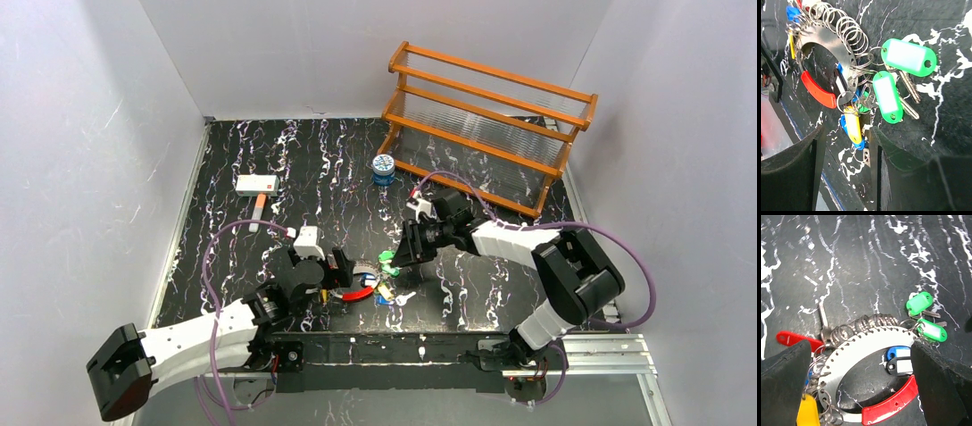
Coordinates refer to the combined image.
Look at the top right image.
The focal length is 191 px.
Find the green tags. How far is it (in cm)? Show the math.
Position in the image: (908, 56)
Endpoints: (904, 71), (913, 43)
Apparent size = √((913 - 904)² + (71 - 43)²) = 29 px
Real size ≈ 2.2 cm
Distance = focal length × real size / apparent size = 191 × 2.2 / 29 = 14.5 cm
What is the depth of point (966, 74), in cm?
12.4
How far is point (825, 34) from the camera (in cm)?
20.8
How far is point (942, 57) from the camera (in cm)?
13.3
